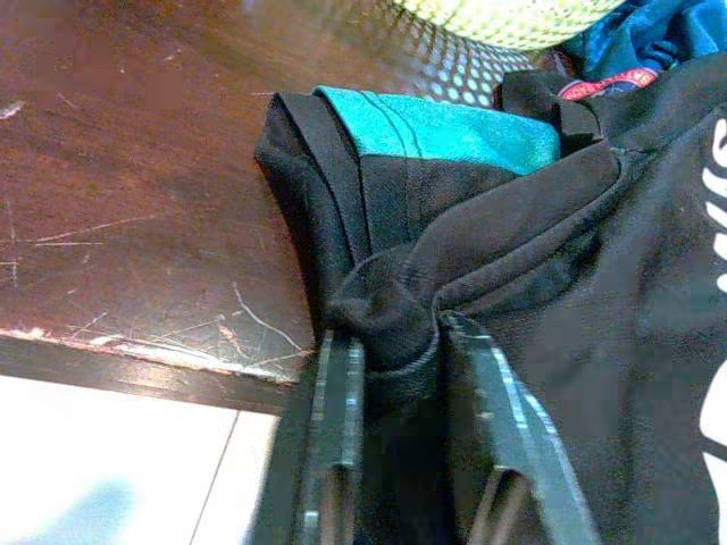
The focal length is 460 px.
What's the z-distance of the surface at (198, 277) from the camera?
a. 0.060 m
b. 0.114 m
b
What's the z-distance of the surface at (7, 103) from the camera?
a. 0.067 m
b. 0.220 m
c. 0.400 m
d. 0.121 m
d
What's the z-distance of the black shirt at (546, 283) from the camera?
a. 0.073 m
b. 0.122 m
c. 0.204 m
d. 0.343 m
b
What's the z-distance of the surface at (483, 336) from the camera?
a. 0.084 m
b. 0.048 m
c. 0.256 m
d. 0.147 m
a
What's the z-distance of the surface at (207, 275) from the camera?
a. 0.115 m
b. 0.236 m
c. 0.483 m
a
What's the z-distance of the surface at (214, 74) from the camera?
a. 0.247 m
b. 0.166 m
b
